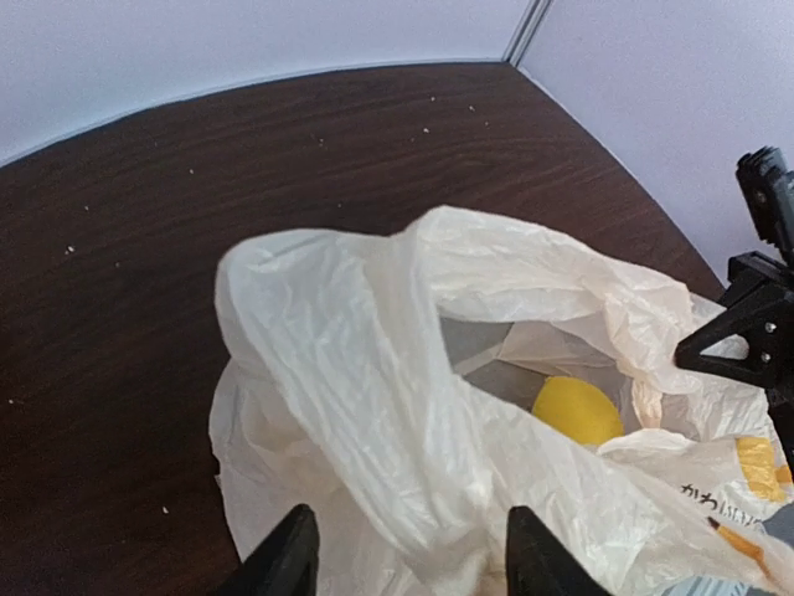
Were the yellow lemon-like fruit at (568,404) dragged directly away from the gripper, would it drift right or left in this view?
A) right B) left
A)
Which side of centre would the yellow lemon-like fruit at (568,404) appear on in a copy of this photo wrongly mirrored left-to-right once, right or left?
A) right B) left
B)
